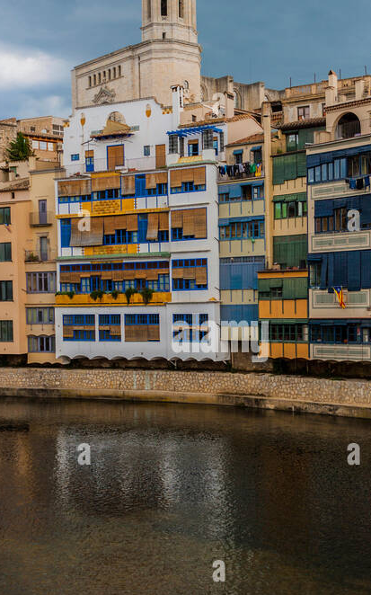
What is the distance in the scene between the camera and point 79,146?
62.6 meters

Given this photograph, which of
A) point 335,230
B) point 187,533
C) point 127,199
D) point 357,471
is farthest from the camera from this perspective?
point 127,199

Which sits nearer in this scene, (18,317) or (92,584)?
(92,584)

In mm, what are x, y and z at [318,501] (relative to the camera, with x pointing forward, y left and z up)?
(27770, -4046, -6214)

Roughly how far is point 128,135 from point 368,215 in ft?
63.4

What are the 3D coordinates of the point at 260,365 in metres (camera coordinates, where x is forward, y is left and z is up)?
(53.52, -4.36, -3.92)

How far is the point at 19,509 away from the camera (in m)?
28.4

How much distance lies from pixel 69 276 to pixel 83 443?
926 inches

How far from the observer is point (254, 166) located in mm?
54269

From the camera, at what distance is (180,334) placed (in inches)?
2237

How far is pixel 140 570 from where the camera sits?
839 inches

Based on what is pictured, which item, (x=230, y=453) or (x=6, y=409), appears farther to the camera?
(x=6, y=409)

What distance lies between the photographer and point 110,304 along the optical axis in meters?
59.8

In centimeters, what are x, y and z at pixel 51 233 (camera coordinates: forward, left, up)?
(6459, 913, 433)

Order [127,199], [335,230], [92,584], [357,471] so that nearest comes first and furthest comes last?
1. [92,584]
2. [357,471]
3. [335,230]
4. [127,199]

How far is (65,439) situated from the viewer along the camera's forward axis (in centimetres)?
4205

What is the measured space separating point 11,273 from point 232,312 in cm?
1755

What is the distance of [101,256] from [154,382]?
1037 centimetres

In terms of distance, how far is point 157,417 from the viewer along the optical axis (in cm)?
4788

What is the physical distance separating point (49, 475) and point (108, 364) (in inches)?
1068

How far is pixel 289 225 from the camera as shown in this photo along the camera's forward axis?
172ft

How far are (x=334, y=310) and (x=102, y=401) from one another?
15585mm

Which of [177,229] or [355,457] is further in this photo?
[177,229]
